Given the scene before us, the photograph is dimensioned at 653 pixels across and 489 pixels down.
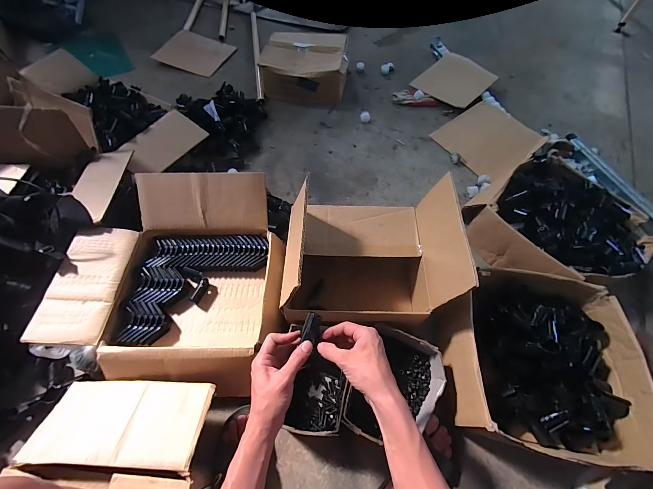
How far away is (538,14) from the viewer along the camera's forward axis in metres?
1.509

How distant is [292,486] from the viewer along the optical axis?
1.835 feet

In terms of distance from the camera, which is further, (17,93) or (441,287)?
(17,93)

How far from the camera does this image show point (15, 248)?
61.4cm

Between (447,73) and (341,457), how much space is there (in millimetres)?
1363

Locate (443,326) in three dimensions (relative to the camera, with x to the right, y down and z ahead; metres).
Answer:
(0.271, 0.191, 0.671)

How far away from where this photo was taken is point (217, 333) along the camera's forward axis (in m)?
0.630

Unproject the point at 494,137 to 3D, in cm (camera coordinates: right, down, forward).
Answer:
(57.7, -36.7, 98.8)

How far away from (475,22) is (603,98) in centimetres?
70.9

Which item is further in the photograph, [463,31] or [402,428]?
[463,31]

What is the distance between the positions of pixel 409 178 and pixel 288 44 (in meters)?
0.747

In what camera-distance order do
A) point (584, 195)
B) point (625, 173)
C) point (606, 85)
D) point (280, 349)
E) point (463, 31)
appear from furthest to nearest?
point (463, 31) > point (606, 85) > point (625, 173) > point (584, 195) > point (280, 349)

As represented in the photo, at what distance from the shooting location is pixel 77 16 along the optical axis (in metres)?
1.385

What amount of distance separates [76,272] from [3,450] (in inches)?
14.47

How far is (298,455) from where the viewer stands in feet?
1.920

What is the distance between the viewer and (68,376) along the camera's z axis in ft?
2.114

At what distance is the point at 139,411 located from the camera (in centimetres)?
52.7

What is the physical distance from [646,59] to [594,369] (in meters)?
1.482

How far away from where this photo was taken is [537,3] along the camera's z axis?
159.4 cm

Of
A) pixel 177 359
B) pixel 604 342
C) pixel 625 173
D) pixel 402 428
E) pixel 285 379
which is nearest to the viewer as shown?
pixel 402 428

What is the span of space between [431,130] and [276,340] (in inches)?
38.17

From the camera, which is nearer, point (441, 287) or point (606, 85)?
point (441, 287)

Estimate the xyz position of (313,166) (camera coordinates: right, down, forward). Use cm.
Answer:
(-4.3, -26.6, 98.4)
